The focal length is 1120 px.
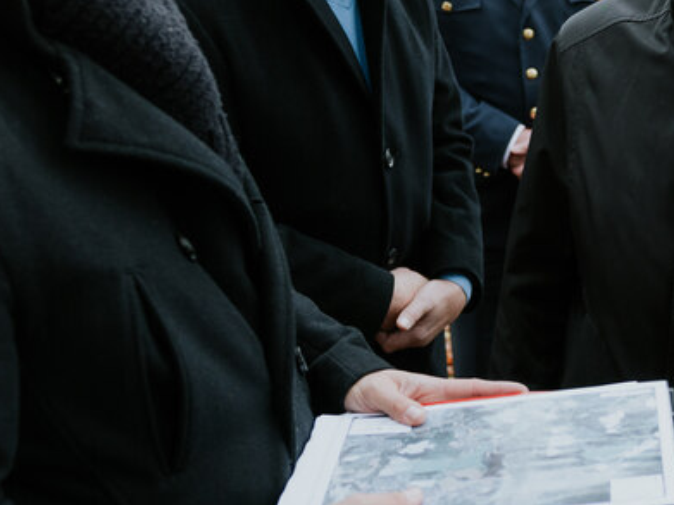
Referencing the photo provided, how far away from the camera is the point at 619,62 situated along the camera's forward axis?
2.38m

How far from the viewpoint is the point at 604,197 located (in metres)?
2.35

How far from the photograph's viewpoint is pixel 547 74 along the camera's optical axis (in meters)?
2.52

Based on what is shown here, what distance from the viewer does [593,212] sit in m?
2.37

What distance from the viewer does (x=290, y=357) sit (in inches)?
76.2

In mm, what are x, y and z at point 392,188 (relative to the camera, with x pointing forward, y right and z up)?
(3150, 161, 181)

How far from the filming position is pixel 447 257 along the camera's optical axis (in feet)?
11.0

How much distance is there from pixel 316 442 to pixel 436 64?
1.73 meters

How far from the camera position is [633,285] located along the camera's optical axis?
232 cm

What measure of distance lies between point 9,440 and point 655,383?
3.50 feet

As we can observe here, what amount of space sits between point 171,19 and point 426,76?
159 cm

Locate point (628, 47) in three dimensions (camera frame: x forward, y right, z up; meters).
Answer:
(2.38, 0.64, 0.45)

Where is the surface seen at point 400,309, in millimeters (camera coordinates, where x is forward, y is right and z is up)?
(3121, 184, -155)

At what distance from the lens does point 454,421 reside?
200cm

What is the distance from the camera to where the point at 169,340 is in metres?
1.62

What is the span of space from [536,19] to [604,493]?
3066 millimetres

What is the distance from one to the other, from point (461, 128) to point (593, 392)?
1703mm
